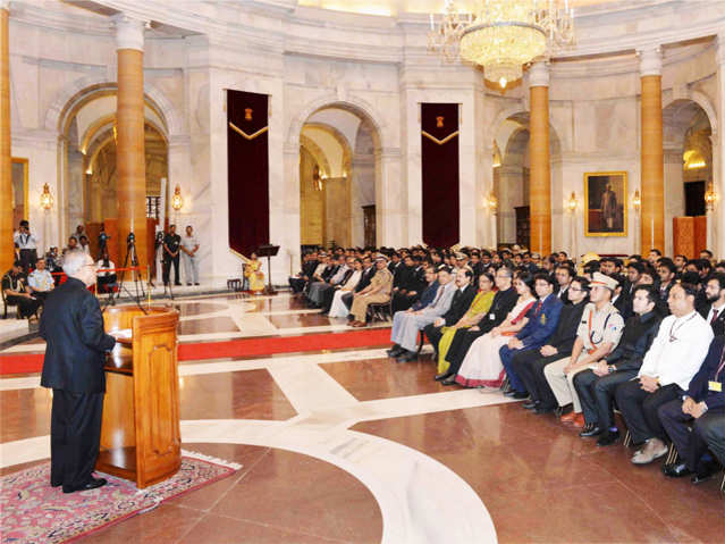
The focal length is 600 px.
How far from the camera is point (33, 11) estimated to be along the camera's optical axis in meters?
15.1

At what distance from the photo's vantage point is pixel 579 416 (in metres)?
5.08

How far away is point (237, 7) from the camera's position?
16269mm

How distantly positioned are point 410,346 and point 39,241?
12.2 m

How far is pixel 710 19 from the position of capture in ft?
52.2

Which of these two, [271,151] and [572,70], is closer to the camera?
[271,151]

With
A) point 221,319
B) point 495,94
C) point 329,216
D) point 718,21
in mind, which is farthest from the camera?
point 329,216

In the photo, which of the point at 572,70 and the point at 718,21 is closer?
the point at 718,21

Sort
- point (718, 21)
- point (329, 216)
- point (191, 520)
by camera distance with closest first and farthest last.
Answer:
point (191, 520)
point (718, 21)
point (329, 216)

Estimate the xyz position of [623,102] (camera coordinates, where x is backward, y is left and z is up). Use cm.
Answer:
(-2033, -881, 571)

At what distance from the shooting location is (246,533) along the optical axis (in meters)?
3.25

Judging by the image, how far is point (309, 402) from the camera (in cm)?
581

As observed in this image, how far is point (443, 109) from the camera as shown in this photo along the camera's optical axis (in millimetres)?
18794

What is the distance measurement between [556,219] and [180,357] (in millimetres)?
16646

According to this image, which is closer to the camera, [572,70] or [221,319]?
[221,319]

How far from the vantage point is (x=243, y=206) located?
55.0 feet

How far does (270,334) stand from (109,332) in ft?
17.3

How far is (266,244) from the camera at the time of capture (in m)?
17.0

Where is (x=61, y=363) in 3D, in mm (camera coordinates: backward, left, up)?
(-3752, 1871, -572)

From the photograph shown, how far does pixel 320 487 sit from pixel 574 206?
1909 cm

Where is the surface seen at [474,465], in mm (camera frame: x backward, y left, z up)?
(-4191, -781, -1341)

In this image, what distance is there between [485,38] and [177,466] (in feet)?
31.2

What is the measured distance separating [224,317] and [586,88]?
1556 cm
